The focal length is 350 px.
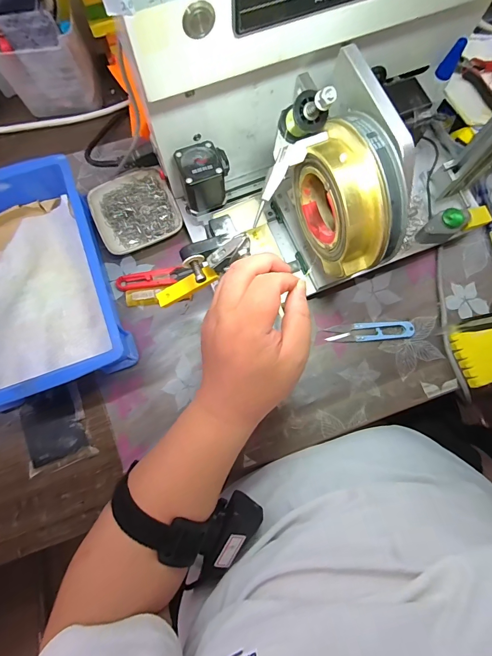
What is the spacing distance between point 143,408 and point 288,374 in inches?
8.39

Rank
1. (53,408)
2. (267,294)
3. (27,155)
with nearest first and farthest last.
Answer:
(267,294) → (53,408) → (27,155)

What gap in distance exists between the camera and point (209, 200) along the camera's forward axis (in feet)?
1.275

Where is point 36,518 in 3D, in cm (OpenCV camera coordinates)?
(-22.4, 20.4, 37.1)

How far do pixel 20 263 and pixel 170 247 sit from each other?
174mm

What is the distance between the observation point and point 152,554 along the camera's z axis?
0.262 m

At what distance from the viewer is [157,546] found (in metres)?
0.263

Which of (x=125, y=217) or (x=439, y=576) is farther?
(x=125, y=217)

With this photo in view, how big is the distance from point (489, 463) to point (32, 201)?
0.655 metres

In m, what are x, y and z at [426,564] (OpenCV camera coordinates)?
(0.129, 0.168, 0.247)

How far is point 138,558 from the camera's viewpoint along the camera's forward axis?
258 millimetres

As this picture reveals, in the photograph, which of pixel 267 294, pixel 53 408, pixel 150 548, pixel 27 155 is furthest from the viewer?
pixel 27 155

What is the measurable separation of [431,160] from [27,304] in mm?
520

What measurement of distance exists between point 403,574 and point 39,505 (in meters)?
0.359

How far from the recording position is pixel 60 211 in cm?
42.0

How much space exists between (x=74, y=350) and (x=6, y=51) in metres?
0.334

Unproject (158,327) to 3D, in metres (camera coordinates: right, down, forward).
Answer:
(-0.105, 0.000, 0.416)

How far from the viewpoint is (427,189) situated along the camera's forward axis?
42.7 cm

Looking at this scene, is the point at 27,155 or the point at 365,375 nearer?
the point at 365,375

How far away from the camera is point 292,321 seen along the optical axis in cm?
25.0

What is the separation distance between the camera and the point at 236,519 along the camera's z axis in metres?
0.294

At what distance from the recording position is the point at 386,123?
236 mm
